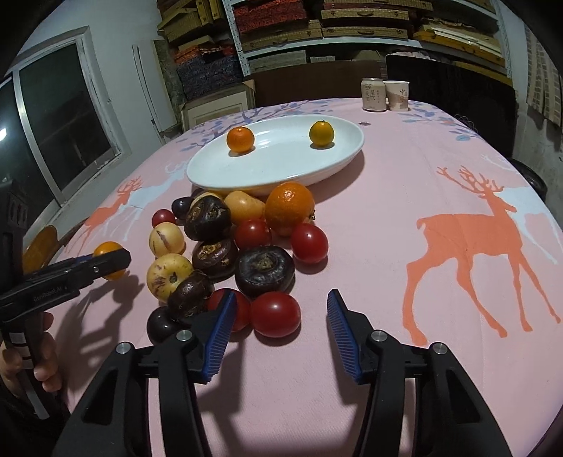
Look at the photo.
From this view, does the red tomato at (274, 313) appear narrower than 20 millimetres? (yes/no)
No.
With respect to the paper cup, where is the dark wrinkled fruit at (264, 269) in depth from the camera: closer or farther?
Closer.
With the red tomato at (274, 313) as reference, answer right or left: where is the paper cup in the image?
Right.
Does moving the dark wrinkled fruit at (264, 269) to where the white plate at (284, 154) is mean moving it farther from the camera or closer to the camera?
Farther.
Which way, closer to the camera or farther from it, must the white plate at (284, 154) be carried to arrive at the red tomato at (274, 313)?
Closer.
